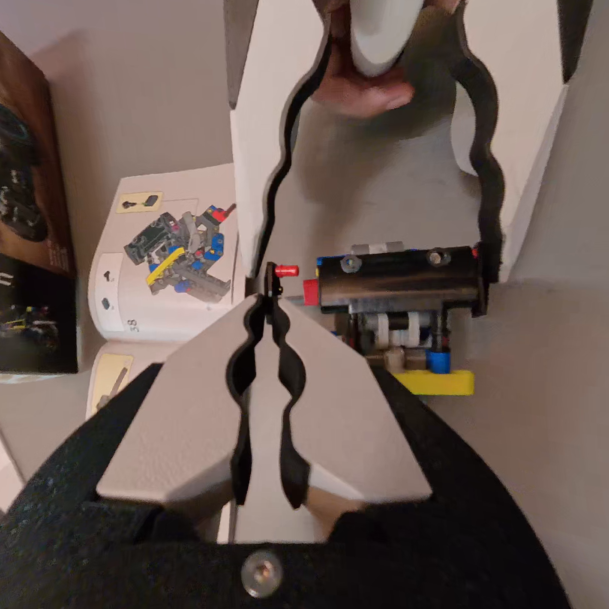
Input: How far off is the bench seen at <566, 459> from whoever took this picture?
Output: About 176 millimeters from the camera.
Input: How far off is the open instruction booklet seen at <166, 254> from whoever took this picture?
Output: About 215 millimeters from the camera.
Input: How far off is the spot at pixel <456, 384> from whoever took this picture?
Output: About 133 millimeters from the camera.
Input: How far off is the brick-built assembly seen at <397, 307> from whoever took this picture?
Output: About 136 millimeters from the camera.
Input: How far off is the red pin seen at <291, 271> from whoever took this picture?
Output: About 152 millimeters from the camera.
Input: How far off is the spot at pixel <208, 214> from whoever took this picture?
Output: About 228 millimeters from the camera.
